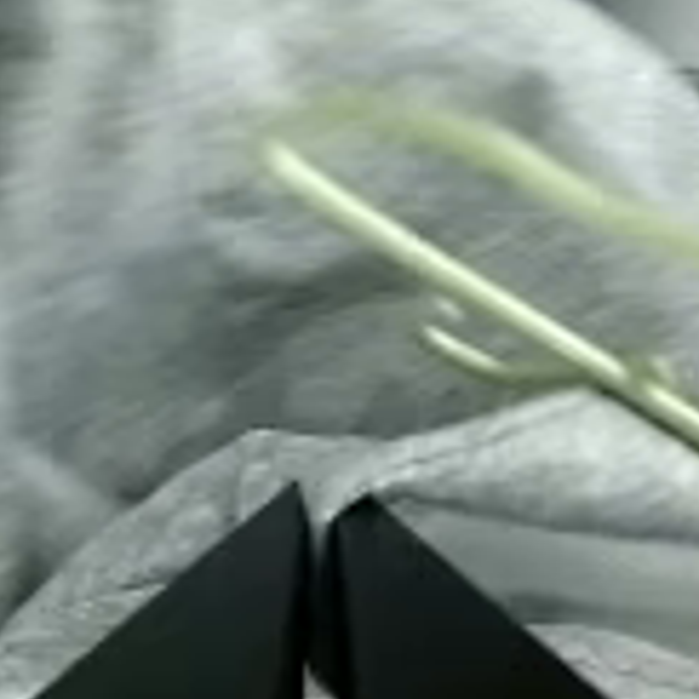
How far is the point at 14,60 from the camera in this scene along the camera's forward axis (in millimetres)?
251

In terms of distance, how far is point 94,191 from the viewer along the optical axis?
0.296 meters

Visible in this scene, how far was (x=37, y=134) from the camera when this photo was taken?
0.264 meters

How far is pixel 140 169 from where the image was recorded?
0.996 ft

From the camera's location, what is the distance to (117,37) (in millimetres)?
279

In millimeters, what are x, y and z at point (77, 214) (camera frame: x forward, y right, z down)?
(294, -59, -29)

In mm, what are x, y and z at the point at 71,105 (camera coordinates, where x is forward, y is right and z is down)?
(269, -55, -48)

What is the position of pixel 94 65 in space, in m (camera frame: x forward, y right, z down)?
(0.272, -0.051, -0.057)

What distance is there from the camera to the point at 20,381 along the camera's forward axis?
293 mm

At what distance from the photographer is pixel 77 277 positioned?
0.302 m

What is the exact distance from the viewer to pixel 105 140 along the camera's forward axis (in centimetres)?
29.2

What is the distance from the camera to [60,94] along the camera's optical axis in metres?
0.264
